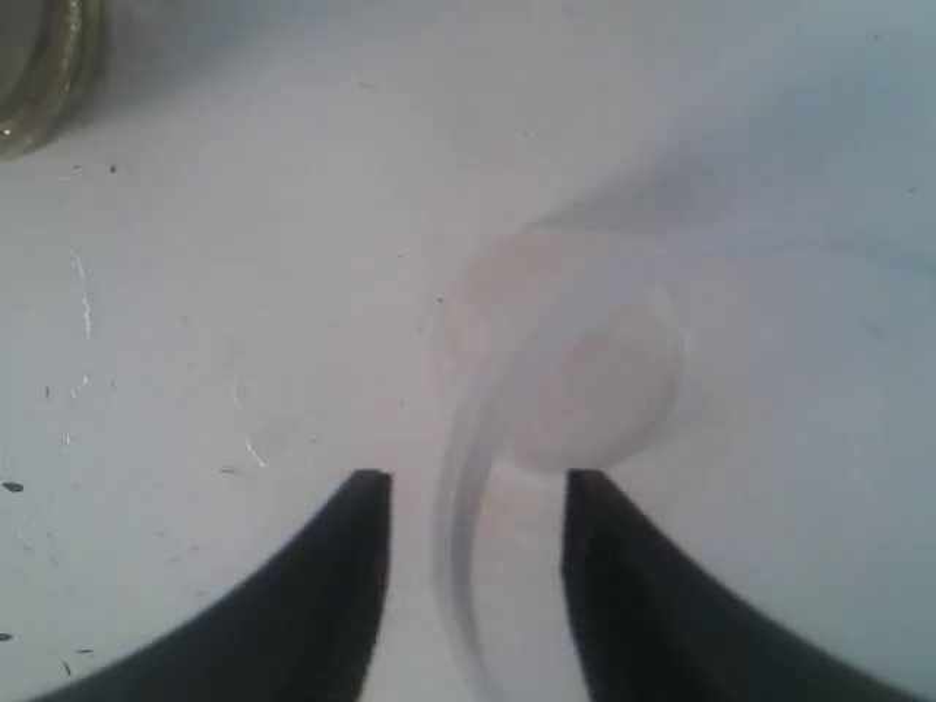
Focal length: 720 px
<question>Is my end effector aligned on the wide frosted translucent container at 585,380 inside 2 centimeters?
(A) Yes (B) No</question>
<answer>B</answer>
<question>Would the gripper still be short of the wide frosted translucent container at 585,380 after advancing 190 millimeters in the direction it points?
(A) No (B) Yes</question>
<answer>A</answer>
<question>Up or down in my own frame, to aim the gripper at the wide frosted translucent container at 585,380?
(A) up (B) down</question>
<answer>B</answer>
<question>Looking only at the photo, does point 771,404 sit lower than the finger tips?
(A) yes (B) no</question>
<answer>B</answer>
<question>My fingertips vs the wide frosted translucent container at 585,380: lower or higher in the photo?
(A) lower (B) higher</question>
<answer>A</answer>
